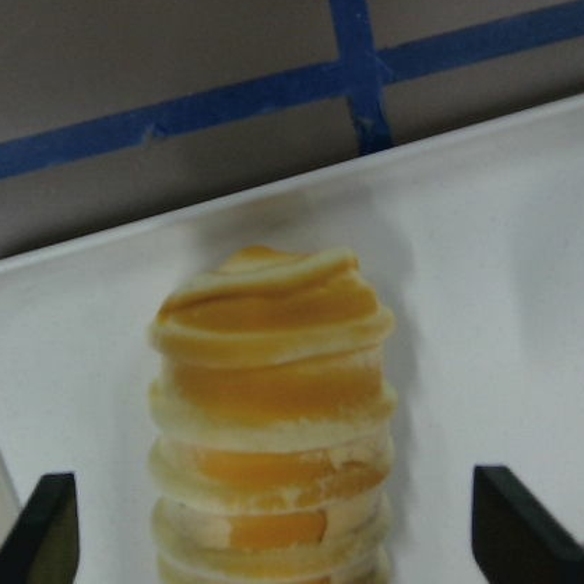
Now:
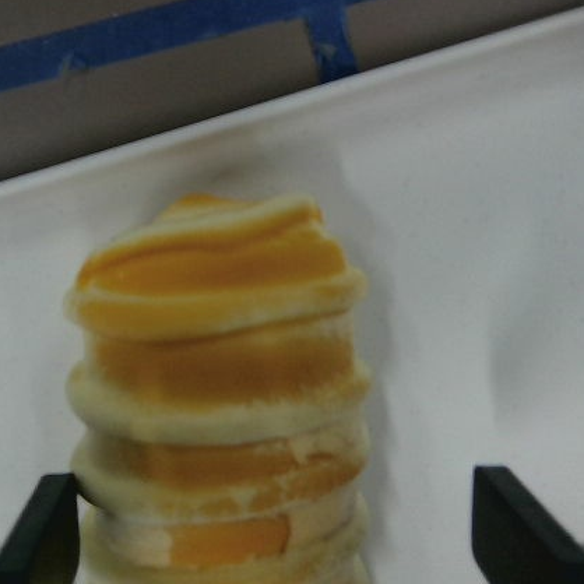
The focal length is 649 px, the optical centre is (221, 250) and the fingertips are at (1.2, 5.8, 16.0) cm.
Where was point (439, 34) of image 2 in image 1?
[462, 111]
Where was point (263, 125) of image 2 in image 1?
[310, 189]
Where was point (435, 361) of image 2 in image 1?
[452, 383]
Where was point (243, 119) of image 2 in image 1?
[294, 185]
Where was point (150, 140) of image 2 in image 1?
[217, 200]
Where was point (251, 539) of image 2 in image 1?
[295, 529]
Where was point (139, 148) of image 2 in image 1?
[208, 207]
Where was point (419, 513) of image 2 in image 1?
[435, 512]
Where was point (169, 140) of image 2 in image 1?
[234, 201]
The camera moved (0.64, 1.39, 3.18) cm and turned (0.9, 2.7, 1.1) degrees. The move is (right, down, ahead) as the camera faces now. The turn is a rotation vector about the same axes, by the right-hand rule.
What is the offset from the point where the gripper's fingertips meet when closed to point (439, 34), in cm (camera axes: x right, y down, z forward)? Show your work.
Same point in image 1: (462, 111)
Lens distortion: small
With the camera's turn undone = (462, 111) rotated by (-0.9, -2.7, -1.1) degrees = (425, 120)
Disparity in y = 120 - 34 = 86 px
Pixels from centre = 120 - 250 = -130 px
Depth = (focal length * move down - pixels from centre * move ahead) / disparity = (649 * 1.39 - (-130) * 3.18) / 86 = (902.11 - (-413.4)) / 86 = 1315.51 / 86 = 15.3 cm
Right of the camera = (x - centre x) * depth / focal length = (439 - 221) * 15.3 / 649 = 5.1 cm
Down from the camera = (y - centre y) * depth / focal length = (34 - 250) * 15.3 / 649 = -5.1 cm
From the fingertips = (right, down, depth) - fingertips = (5.1, -5.1, 15.3) - (1.2, 5.8, 16.0) = (3.9, -10.9, -0.7) cm
Would closing now pinch that exact spot? no
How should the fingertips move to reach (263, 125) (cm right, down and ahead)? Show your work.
Same point in image 1: (310, 189)
Lens distortion: small
With the camera's turn undone = (310, 189) rotated by (-0.9, -2.7, -1.1) degrees = (278, 198)
Disparity in y = 198 - 125 = 73 px
Pixels from centre = 198 - 250 = -52 px
Depth = (focal length * move down - pixels from centre * move ahead) / disparity = (649 * 1.39 - (-52) * 3.18) / 73 = (902.11 - (-165.36)) / 73 = 1067.47 / 73 = 14.6 cm
Right of the camera = (x - centre x) * depth / focal length = (263 - 221) * 14.6 / 649 = 0.9 cm
Down from the camera = (y - centre y) * depth / focal length = (125 - 250) * 14.6 / 649 = -2.8 cm
From the fingertips = (right, down, depth) - fingertips = (0.9, -2.8, 14.6) - (1.2, 5.8, 16.0) = (-0.3, -8.6, -1.4) cm
Would closing now pinch that exact spot? no
